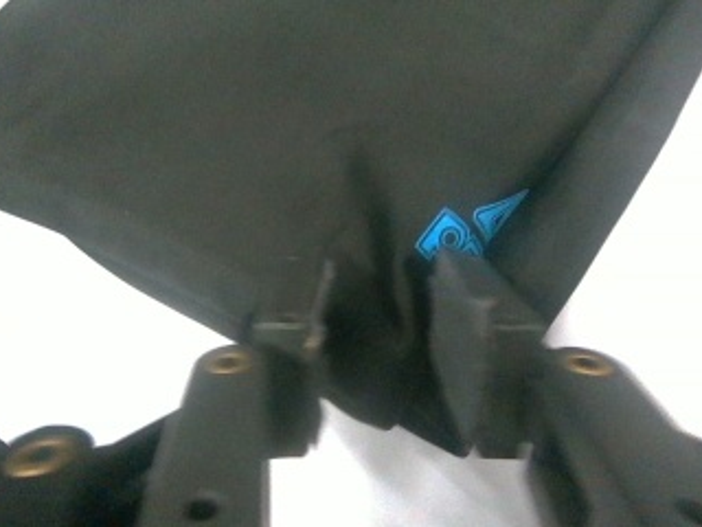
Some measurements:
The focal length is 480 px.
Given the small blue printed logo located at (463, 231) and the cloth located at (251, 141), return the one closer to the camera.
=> the small blue printed logo
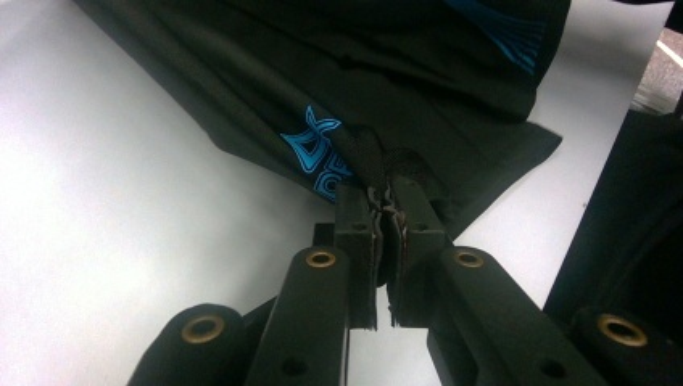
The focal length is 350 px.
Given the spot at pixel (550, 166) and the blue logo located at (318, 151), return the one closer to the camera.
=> the blue logo located at (318, 151)
